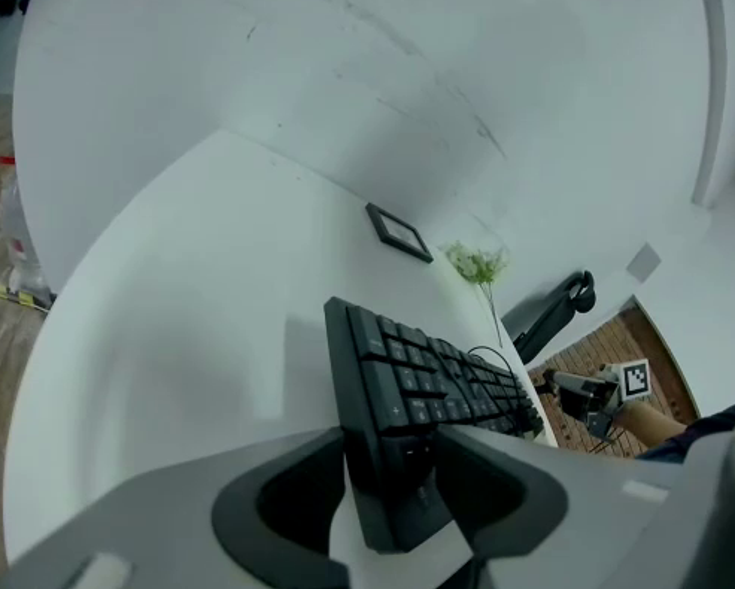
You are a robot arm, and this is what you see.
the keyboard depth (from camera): 5 inches.
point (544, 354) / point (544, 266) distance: 38 inches.
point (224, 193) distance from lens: 10 inches.
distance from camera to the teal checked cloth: No teal checked cloth in this image.
